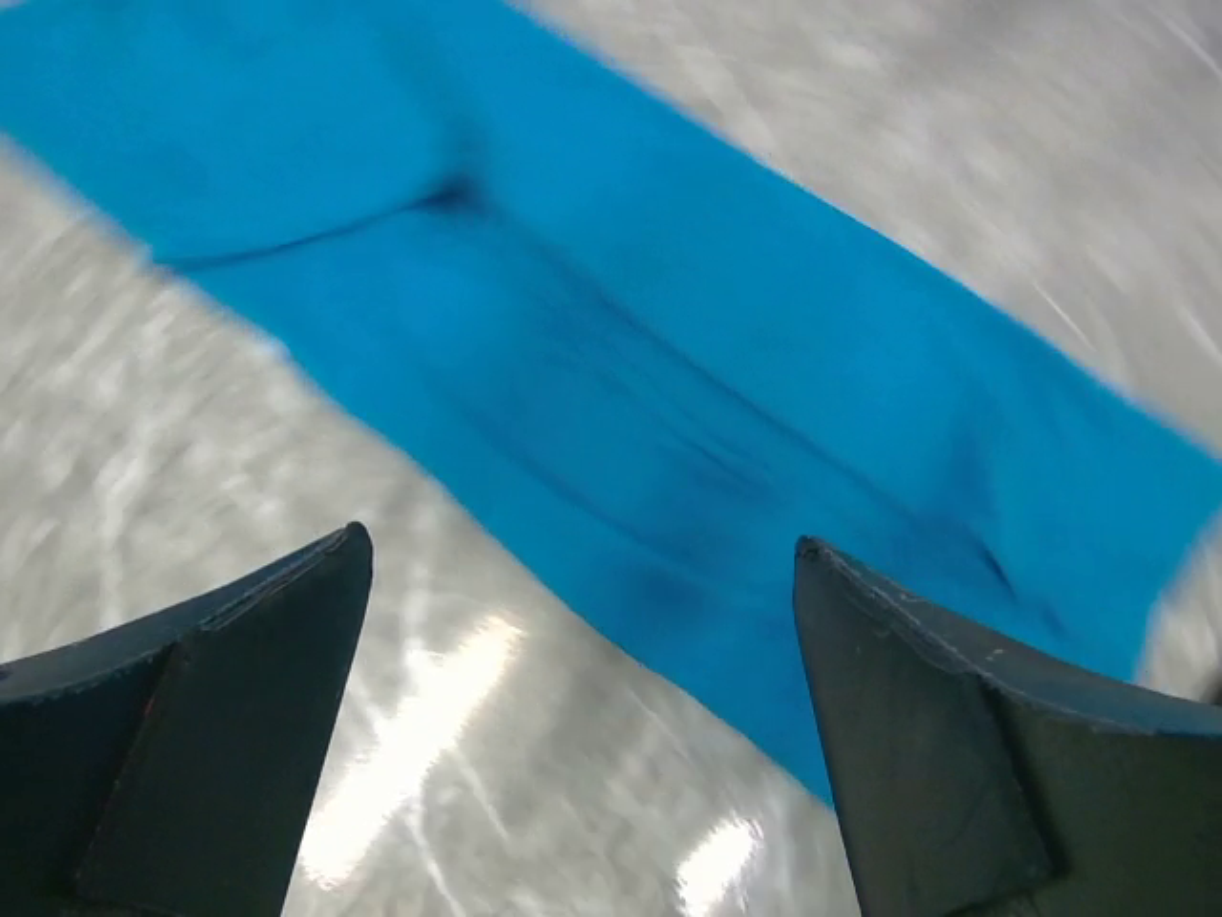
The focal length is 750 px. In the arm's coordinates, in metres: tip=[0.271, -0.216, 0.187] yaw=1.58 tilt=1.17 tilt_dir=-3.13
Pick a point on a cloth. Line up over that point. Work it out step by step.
Cloth: pixel (659, 363)
Spot straight below the gripper: (606, 623)
Offset right in the image: about 0.023 m
Offset up in the image: about 0.117 m
Image right, in the arm's axes = (cos(yaw), sin(yaw)) = (cos(1.58), sin(1.58)) = (-0.009, 1.000)
Image up, in the arm's axes = (-sin(yaw), cos(yaw)) = (-1.000, -0.009)
Move = offset right * image right + offset up * image up = 0.023 * (-0.009, 1.000) + 0.117 * (-1.000, -0.009) = (-0.117, 0.022) m
New position = tip + move = (0.271, -0.216) + (-0.117, 0.022) = (0.154, -0.194) m
Length of the move = sqrt((-0.117)^2 + 0.022^2) = 0.119 m
Lined up before the move (within 0.02 m)? 0.119 >= 0.02, so no
